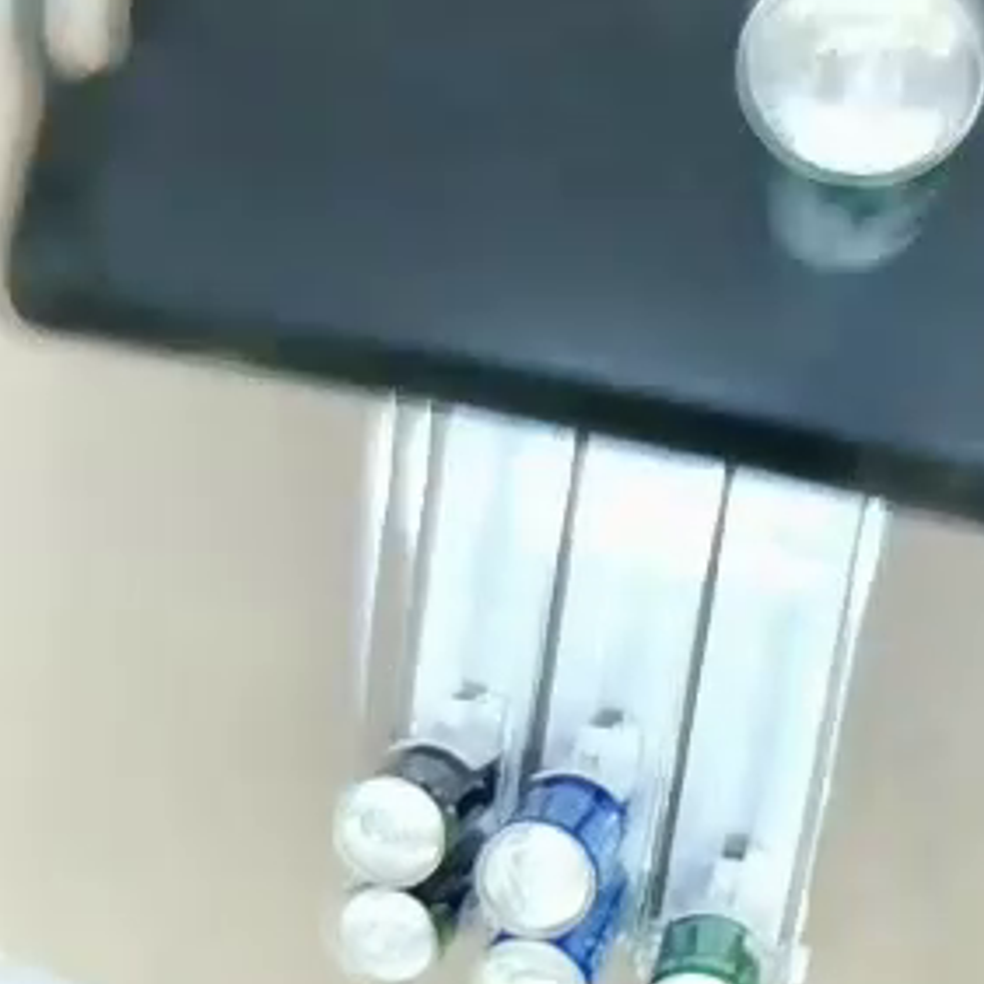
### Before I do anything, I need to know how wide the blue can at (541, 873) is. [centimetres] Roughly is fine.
Something like 5 centimetres.

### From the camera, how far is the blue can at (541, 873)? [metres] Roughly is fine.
It's roughly 0.53 metres from the lens.

